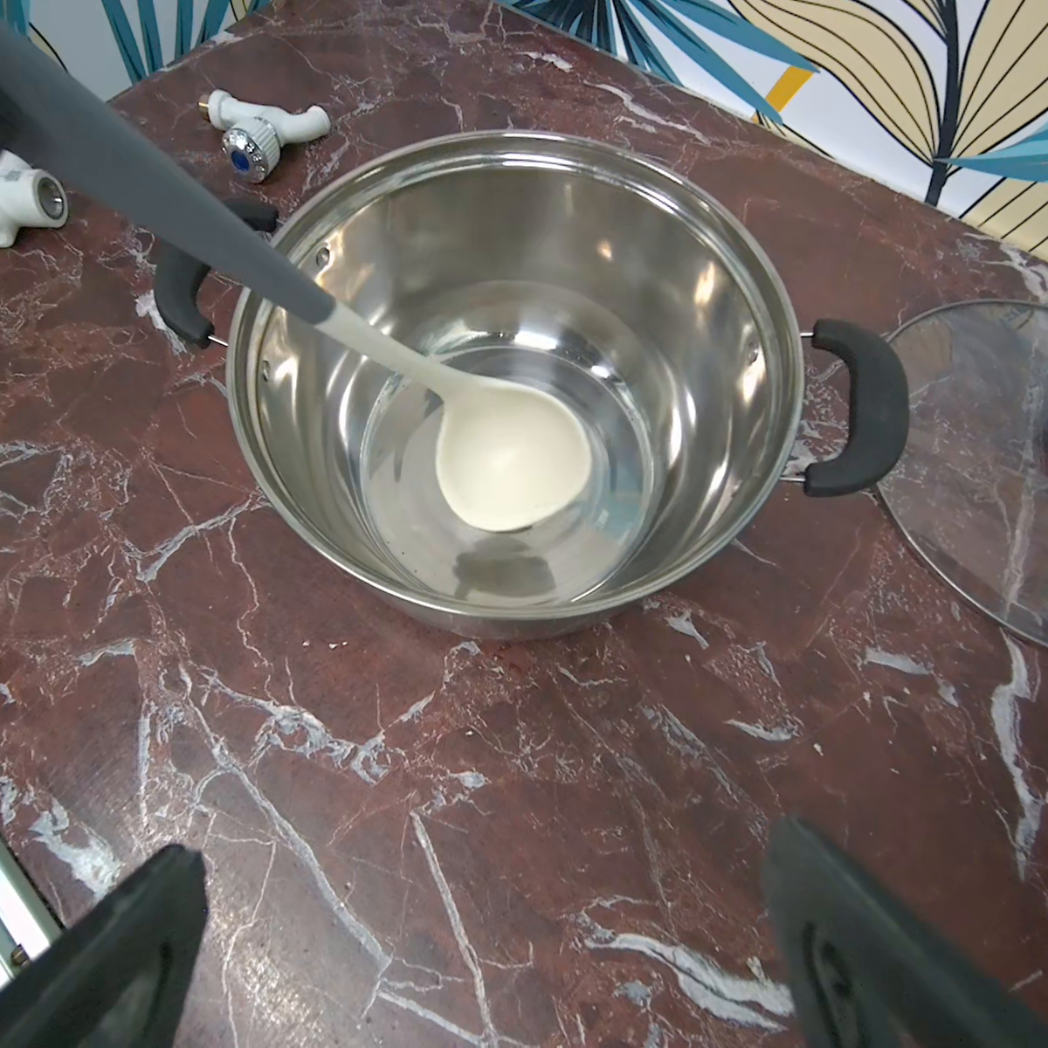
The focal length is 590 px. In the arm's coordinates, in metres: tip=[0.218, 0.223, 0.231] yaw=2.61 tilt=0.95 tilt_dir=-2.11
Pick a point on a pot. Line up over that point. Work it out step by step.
Pot: pixel (534, 256)
Spot straight below the gripper: (481, 852)
Error right in the image: about 0.029 m
Error up in the image: about 0.299 m
Image right, in the arm's axes = (cos(yaw), sin(yaw)) = (cos(2.61), sin(2.61)) = (-0.862, 0.507)
Image up, in the arm's axes = (-sin(yaw), cos(yaw)) = (-0.507, -0.862)
Move = error right * image right + error up * image up = 0.029 * (-0.862, 0.507) + 0.299 * (-0.507, -0.862) = (-0.177, -0.243) m
Goal = tip + move = (0.218, 0.223) + (-0.177, -0.243) = (0.041, -0.020) m
Length of the move = sqrt((-0.177)^2 + (-0.243)^2) = 0.301 m
Lined up to begin with (within 0.02 m)? 0.301 >= 0.02, so no
